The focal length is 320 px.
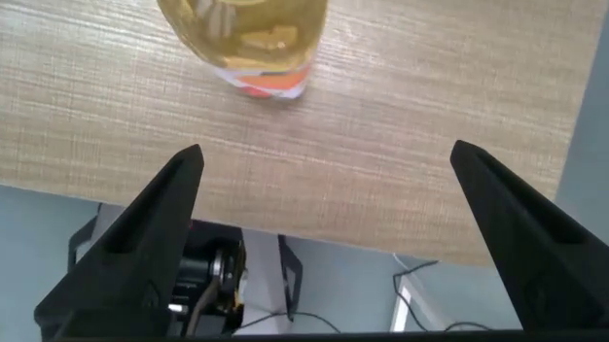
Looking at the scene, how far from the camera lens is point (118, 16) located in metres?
0.228

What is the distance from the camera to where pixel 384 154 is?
24.4cm

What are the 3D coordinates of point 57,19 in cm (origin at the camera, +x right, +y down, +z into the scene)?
(-18.0, -11.0, 22.7)

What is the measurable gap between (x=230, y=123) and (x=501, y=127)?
0.680ft

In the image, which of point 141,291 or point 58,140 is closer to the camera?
point 141,291

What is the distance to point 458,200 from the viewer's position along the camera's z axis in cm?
25.1

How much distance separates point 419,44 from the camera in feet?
0.776

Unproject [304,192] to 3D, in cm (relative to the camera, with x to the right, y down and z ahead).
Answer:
(0.0, 1.7, 24.5)

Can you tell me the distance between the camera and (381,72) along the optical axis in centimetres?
23.8

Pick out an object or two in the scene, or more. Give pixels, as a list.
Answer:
- bottle (242, 40)

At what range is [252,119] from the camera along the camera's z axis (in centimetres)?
23.8

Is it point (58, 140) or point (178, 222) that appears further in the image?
point (58, 140)

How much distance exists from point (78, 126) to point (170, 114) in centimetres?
7.0

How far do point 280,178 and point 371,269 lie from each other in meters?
0.862

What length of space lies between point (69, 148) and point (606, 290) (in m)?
0.295

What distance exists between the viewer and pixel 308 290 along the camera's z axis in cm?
101.8

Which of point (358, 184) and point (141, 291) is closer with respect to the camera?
point (141, 291)

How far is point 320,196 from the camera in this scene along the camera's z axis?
0.806 ft
